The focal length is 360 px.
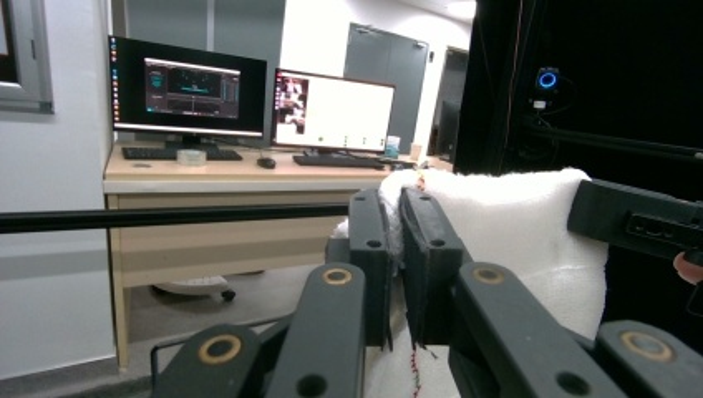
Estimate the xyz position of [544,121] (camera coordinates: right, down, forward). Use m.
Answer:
(0.764, -0.307, 1.421)

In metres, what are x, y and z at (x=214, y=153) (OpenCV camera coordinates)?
(-0.580, -0.194, 1.519)

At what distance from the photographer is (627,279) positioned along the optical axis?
3.940ft

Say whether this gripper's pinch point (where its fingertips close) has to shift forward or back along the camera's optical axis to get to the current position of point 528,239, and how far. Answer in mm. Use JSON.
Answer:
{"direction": "forward", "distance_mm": 49}

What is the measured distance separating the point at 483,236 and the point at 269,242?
1403 mm

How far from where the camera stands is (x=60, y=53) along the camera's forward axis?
0.960 m

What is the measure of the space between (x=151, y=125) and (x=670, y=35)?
1852 millimetres

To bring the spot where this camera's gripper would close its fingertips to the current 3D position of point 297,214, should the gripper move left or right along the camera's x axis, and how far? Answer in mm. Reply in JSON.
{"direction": "left", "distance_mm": 177}

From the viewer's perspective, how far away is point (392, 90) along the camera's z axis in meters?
1.851

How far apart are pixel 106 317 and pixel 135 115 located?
2.553 ft

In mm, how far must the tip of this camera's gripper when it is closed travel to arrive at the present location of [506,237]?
73

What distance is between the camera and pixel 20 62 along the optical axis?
0.918 m

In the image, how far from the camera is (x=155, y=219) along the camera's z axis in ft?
3.019

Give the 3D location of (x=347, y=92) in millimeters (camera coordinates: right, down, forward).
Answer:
(-23, -528, 1773)

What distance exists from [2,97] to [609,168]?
5.996 feet

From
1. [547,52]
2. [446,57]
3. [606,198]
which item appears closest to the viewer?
[606,198]

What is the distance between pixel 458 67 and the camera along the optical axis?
207.92 inches

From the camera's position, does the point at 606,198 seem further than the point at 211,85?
No

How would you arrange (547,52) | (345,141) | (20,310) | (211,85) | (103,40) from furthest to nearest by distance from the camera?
(345,141)
(211,85)
(547,52)
(103,40)
(20,310)

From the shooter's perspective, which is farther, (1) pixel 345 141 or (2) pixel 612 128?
(1) pixel 345 141

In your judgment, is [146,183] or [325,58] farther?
[325,58]

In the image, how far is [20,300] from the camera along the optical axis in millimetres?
1091

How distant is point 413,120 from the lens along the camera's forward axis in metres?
5.151

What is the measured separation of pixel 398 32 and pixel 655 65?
12.928 feet

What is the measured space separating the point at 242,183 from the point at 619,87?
1.347 metres

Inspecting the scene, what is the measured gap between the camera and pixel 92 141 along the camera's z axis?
1.052 m

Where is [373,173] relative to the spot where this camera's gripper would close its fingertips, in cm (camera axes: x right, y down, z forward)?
(9.0, -12.6, 153.9)
